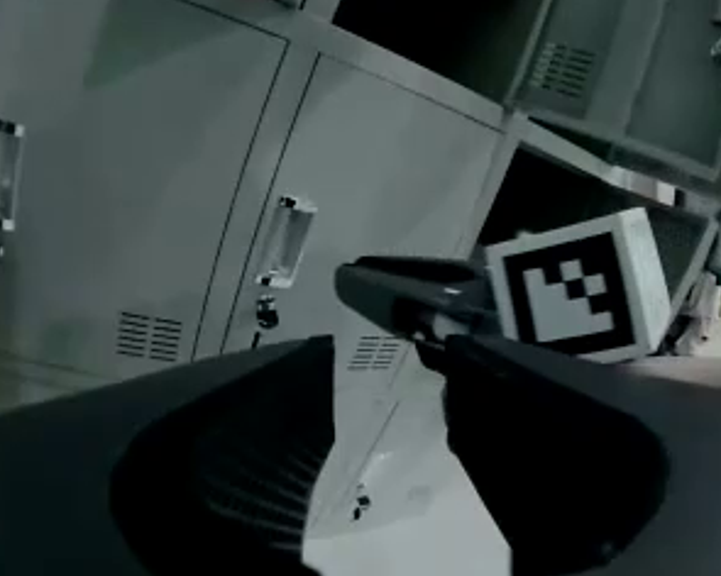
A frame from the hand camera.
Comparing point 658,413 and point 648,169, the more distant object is point 648,169.
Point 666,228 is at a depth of 0.381m.
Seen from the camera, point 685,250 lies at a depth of 0.353m.
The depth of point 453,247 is 0.489m.
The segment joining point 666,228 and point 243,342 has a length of 0.551m.
